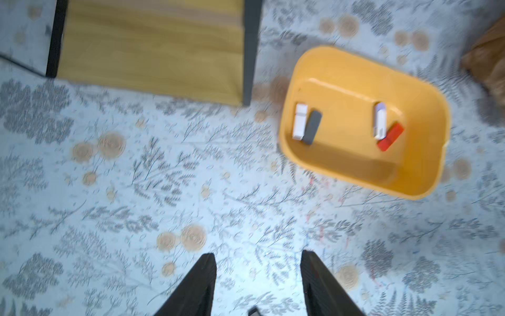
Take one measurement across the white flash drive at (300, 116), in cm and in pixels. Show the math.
Actual size ≈ 5.6 cm
Edge pixels: (297, 139), (302, 104)
Size in pixels = √((302 - 297)² + (139 - 104)²) = 35 px
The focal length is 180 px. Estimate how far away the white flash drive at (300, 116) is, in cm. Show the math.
Depth = focal length · actual size / size in pixels = 180 · 5.6 / 35 = 28.8 cm
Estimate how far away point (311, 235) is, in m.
0.295
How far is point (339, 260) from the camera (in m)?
0.299
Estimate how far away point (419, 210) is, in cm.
32.0
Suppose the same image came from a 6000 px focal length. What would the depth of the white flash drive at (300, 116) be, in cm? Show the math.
Depth = focal length · actual size / size in pixels = 6000 · 5.6 / 35 = 960.0 cm
